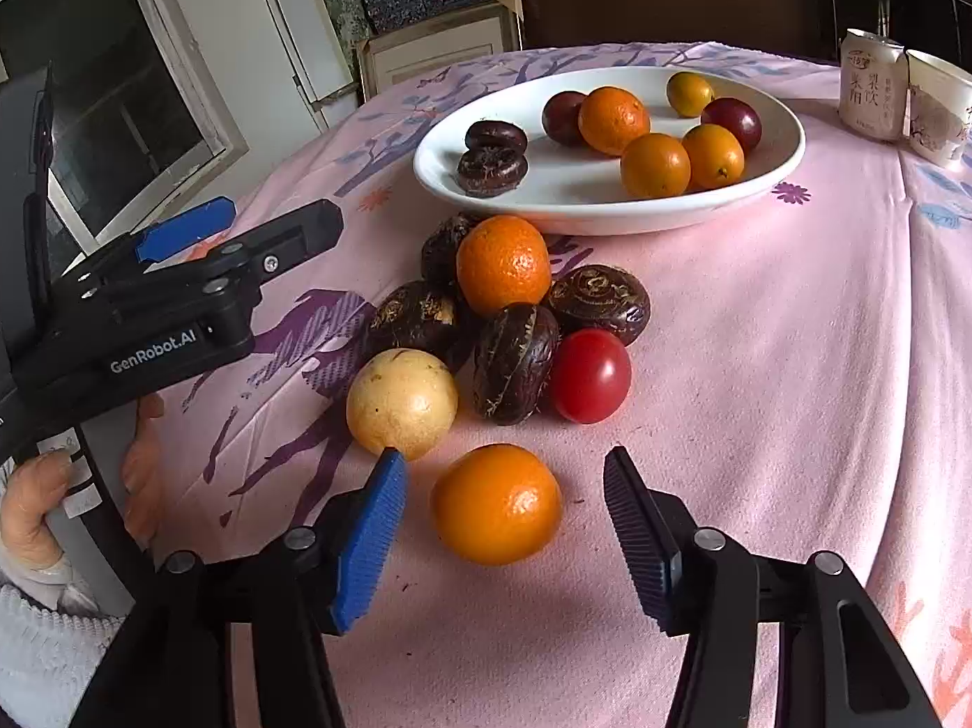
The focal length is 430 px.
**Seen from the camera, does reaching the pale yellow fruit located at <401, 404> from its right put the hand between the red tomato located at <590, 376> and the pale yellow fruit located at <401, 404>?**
yes

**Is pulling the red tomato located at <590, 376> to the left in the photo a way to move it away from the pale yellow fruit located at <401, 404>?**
no

